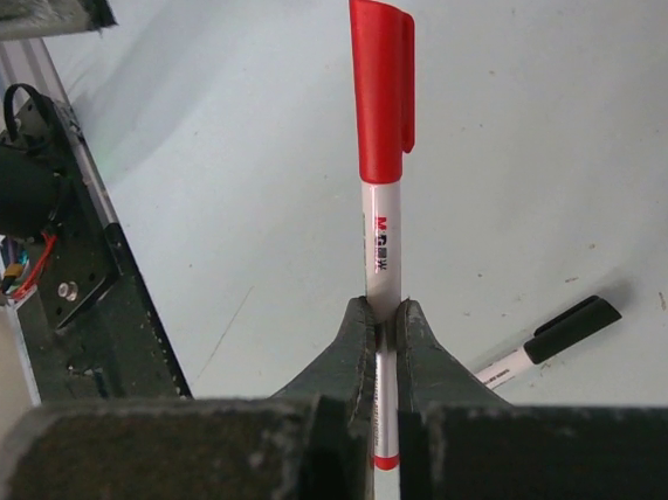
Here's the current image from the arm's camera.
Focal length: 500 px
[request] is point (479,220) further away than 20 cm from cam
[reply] Yes
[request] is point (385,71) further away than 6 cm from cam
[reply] Yes
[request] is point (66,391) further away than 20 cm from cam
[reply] Yes
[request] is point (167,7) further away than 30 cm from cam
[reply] Yes
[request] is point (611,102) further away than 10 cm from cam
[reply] Yes
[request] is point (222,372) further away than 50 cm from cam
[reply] No
